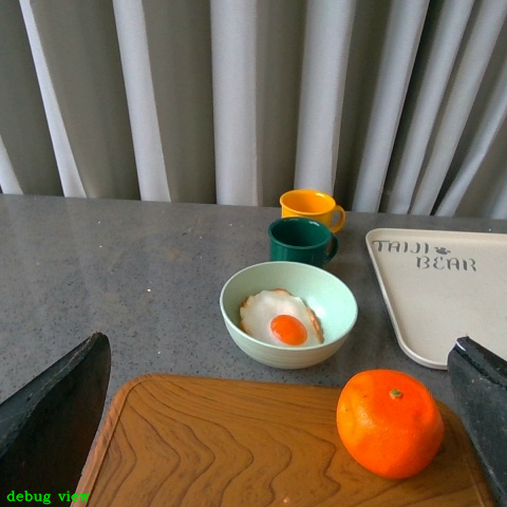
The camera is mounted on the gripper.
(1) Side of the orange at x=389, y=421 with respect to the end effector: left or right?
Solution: Confirmed: right.
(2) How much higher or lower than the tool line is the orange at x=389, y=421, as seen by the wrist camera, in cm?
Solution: About 16.0 centimetres down.
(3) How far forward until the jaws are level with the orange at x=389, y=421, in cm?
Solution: Roughly 10.7 centimetres.
